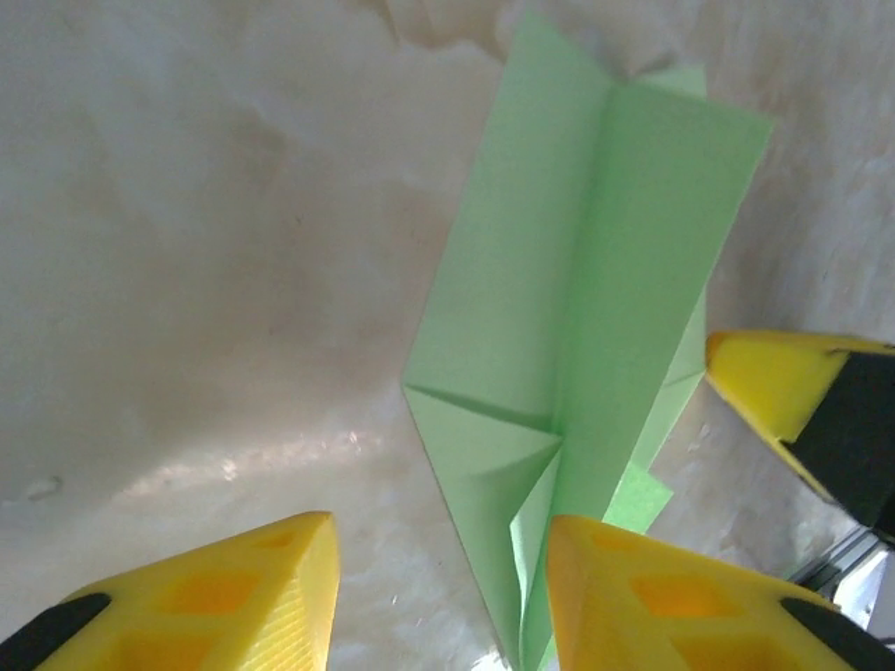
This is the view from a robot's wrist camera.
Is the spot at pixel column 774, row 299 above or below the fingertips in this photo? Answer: Above.
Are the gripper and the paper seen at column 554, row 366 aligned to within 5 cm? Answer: yes
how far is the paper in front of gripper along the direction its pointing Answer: 8.3 cm forward.
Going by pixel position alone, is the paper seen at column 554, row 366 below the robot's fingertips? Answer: No.
